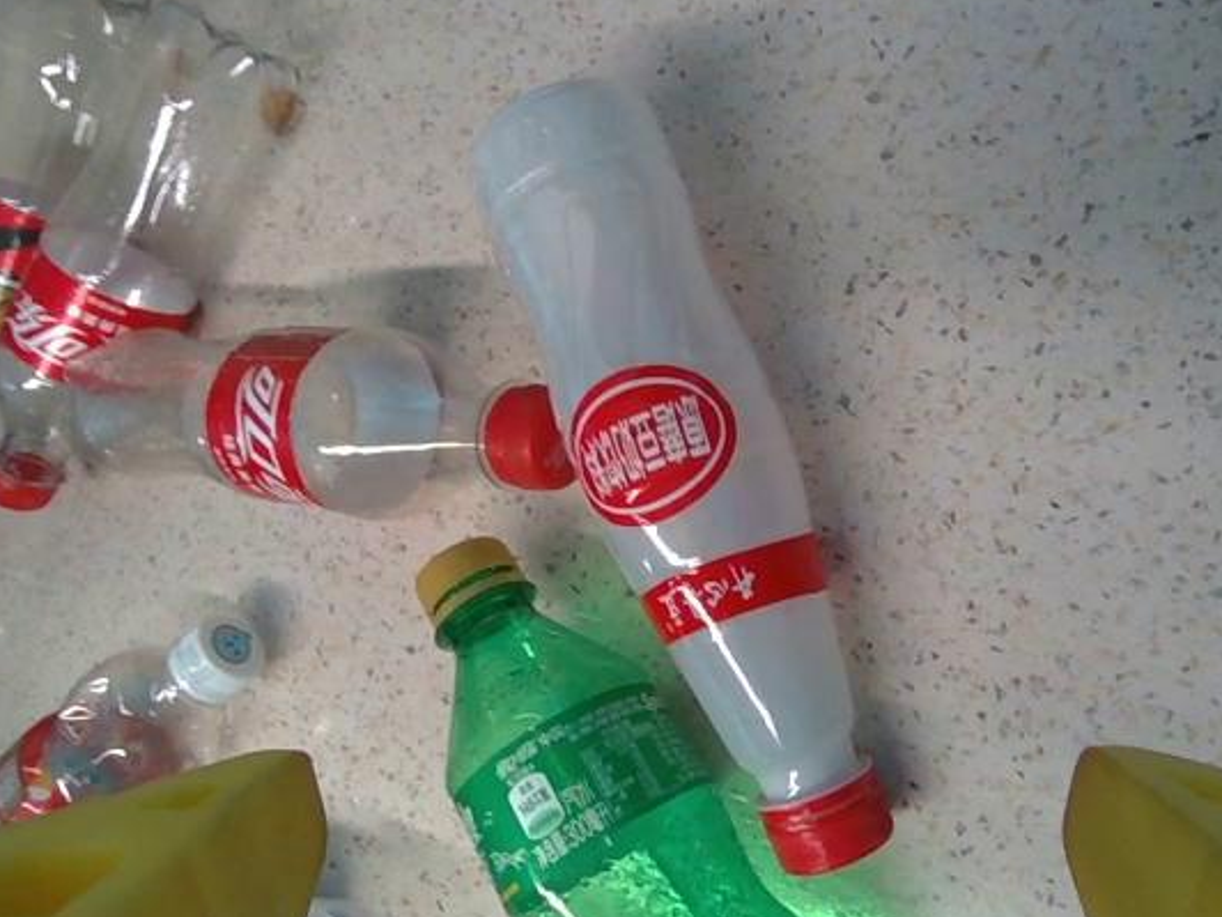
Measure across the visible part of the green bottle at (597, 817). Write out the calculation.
Actual size ≈ 5.8 cm
Opposite edges: (494, 880), (701, 756)
Size in pixels = √((701 − 494)² + (880 − 756)²) = 241 px
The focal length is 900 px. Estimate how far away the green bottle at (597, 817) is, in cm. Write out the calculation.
Depth = focal length × actual size ÷ size in pixels = 900 × 5.8 ÷ 241 = 21.7 cm
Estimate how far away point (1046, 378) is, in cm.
21.7
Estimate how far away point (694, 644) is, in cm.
21.3
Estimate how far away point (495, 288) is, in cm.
31.5
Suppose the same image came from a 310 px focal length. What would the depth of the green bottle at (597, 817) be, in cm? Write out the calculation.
Depth = focal length × actual size ÷ size in pixels = 310 × 5.8 ÷ 241 = 7.5 cm
